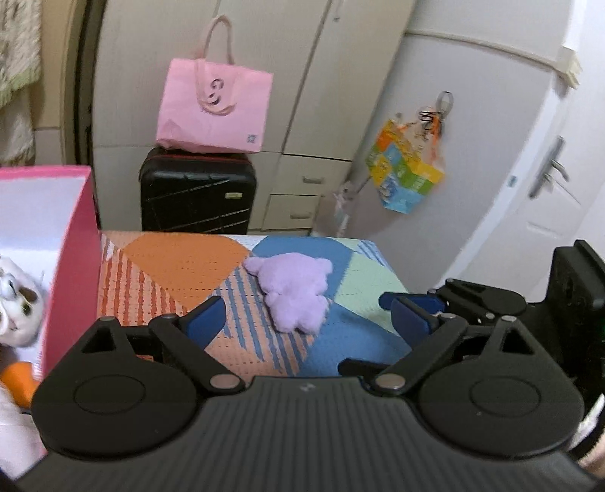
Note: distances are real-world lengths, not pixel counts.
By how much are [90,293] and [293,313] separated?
0.199 m

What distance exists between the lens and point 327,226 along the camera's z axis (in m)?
1.282

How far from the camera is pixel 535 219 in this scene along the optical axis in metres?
0.753

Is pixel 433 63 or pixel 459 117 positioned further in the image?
pixel 433 63

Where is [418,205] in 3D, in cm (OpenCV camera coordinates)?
(37.9, -9.5, 89.6)

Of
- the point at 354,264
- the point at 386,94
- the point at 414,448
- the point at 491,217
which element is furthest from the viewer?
the point at 386,94

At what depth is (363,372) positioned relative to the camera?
161 millimetres

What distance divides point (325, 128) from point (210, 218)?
56.8 centimetres

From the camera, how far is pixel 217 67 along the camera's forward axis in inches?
27.26

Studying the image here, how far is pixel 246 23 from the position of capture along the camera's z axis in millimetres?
680

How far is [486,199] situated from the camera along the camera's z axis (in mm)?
659

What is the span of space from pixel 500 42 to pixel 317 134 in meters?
0.770

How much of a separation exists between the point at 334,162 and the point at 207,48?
70.4 cm

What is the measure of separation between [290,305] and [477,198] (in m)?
0.672

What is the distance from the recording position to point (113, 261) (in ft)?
0.878

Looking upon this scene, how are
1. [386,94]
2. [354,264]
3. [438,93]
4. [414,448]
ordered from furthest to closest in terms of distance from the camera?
1. [386,94]
2. [438,93]
3. [354,264]
4. [414,448]

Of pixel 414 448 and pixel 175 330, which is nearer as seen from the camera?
pixel 414 448

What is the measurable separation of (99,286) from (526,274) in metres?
1.462

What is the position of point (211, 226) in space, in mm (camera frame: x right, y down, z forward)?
(-289, -23, 837)

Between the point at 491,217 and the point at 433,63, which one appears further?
the point at 433,63

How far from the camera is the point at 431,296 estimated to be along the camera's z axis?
224mm

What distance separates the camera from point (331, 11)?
0.739 meters

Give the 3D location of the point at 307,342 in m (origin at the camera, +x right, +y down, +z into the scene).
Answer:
(0.002, 0.112, 0.277)
